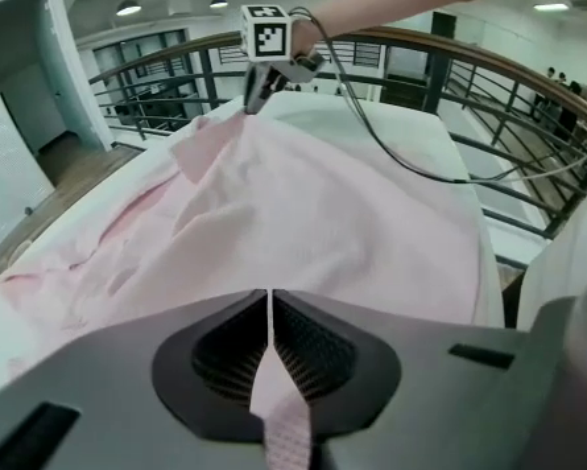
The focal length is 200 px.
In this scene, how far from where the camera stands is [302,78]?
289 millimetres

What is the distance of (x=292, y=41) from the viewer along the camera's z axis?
0.719 feet

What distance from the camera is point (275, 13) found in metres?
0.177

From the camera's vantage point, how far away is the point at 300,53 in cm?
24.4

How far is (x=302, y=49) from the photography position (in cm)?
24.0

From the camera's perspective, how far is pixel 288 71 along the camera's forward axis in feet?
0.874

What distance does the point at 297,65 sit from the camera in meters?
0.259
